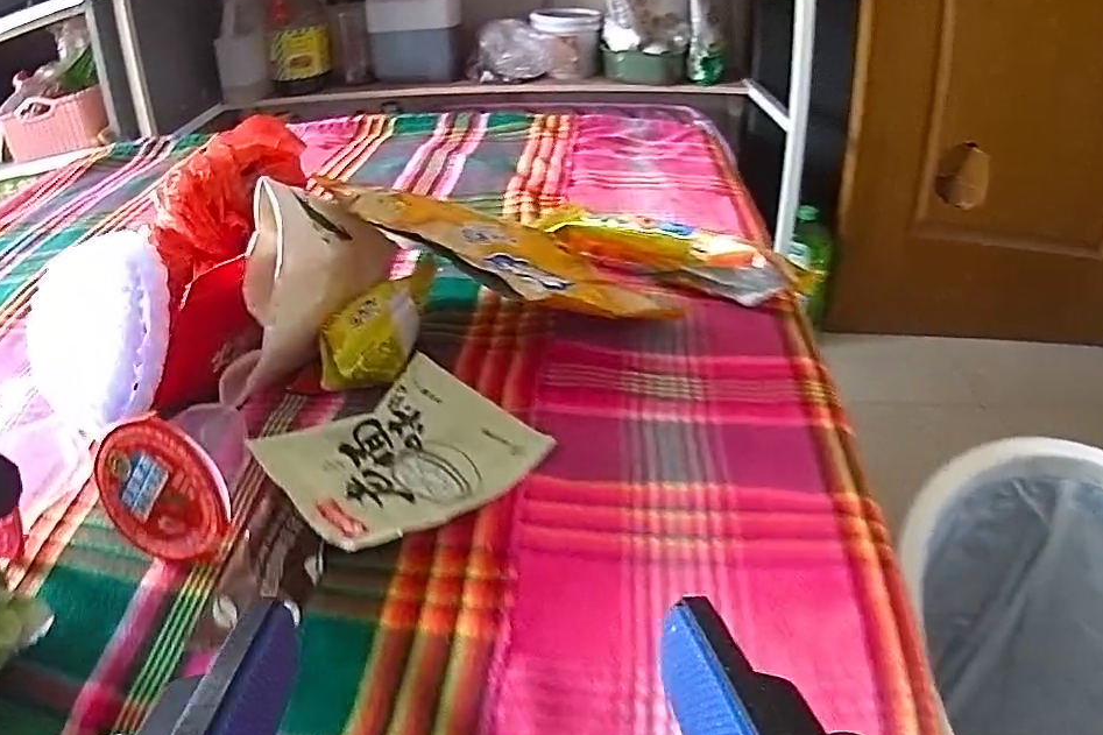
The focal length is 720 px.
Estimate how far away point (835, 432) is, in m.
0.22
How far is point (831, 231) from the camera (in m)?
1.07
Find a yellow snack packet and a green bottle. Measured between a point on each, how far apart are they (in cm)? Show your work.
Yellow snack packet: pixel (500, 251), depth ≈ 27.2 cm
Green bottle: pixel (811, 246), depth ≈ 103.8 cm
Difference in the image plane ≈ 58.2 cm
Depth difference = 103.8 - 27.2 = 76.6 cm
Total distance = sqrt(difference in the image plane^2 + depth difference^2) = sqrt(58.2^2 + 76.6^2) = 96.2 cm
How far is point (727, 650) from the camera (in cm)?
9.6
